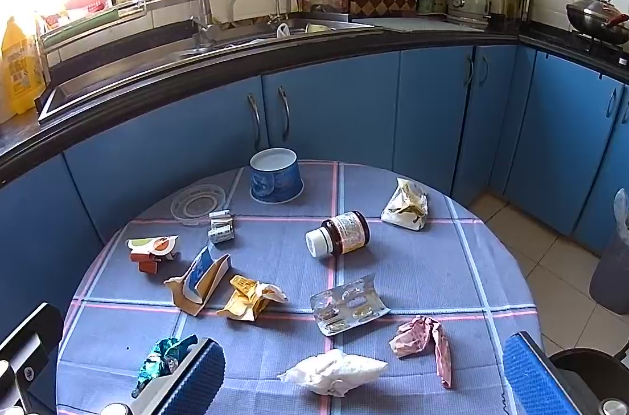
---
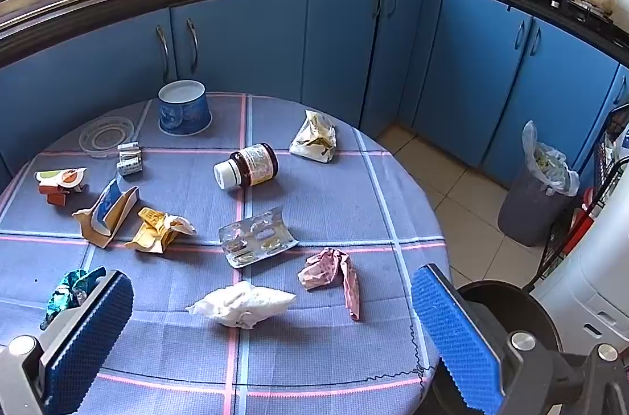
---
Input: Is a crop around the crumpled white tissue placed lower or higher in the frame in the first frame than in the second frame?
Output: lower
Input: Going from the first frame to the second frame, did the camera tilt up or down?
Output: down
